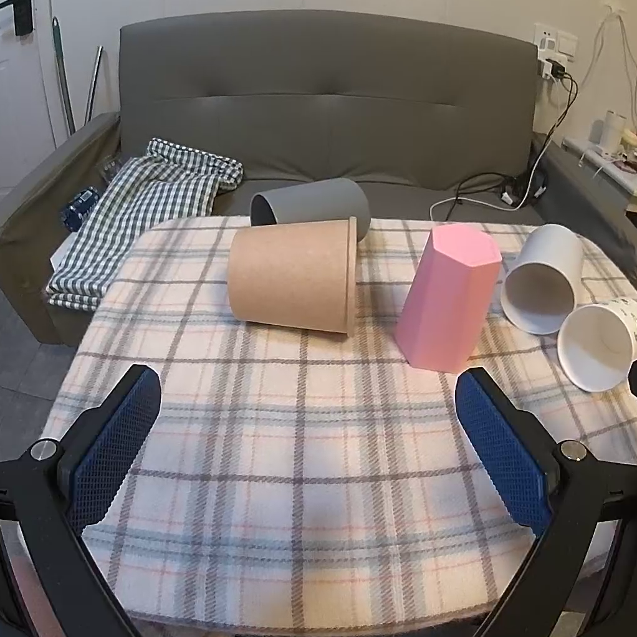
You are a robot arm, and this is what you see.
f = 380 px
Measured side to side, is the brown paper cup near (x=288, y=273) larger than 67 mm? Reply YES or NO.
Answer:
YES.
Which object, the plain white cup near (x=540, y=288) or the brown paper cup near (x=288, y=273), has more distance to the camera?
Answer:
The plain white cup.
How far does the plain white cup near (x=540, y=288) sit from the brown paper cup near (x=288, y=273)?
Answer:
254 mm.
